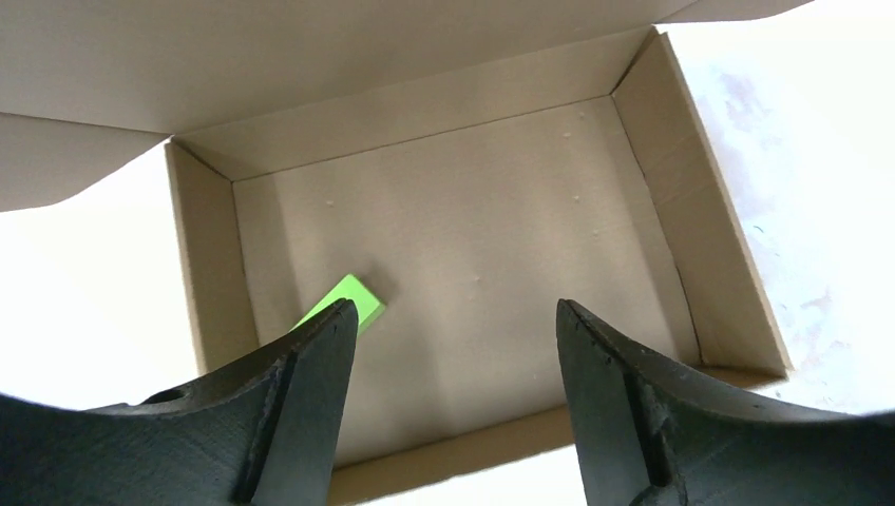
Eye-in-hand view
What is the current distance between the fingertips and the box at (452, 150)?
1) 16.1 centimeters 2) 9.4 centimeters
1
